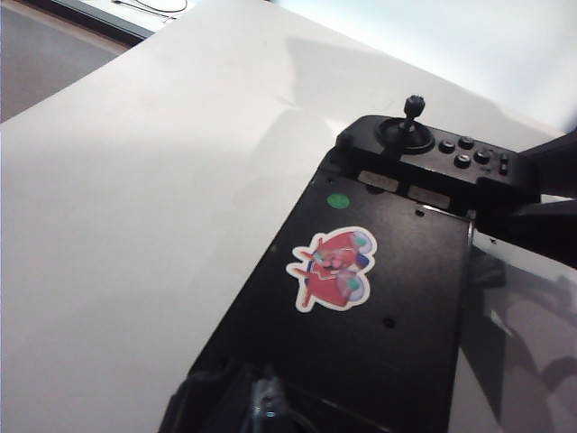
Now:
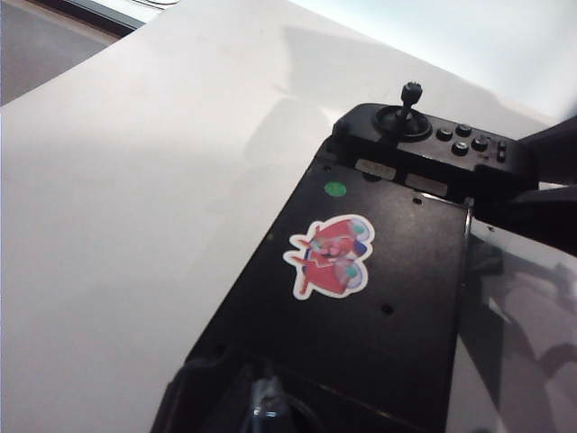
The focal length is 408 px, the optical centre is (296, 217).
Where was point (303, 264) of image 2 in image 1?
[305, 276]
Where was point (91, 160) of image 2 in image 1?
[97, 171]
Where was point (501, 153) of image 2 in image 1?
[503, 166]
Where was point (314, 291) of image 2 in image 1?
[316, 304]
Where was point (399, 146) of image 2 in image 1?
[402, 158]
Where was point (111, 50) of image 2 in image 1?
[117, 62]
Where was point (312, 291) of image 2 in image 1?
[314, 304]
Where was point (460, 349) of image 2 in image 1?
[461, 363]
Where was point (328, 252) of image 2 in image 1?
[331, 264]
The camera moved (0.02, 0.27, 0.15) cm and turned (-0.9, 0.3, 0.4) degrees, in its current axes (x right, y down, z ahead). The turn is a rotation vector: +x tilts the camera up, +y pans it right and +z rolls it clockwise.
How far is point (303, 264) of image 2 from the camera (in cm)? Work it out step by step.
Match in image 1: (305, 276)
Lens distortion: small
Without the rotation = (305, 276) rotated by (0.9, -0.3, -0.4) degrees = (303, 269)
Shift in y = 269 - 264 = 5 px, too small to triangulate
Depth ~ 16.1 cm
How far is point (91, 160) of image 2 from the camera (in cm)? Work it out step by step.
Match in image 1: (97, 171)
Lens distortion: small
Without the rotation = (97, 171) rotated by (0.9, -0.3, -0.4) degrees = (94, 166)
Shift in y = 166 - 160 = 6 px, too small to triangulate
Depth ~ 20.6 cm
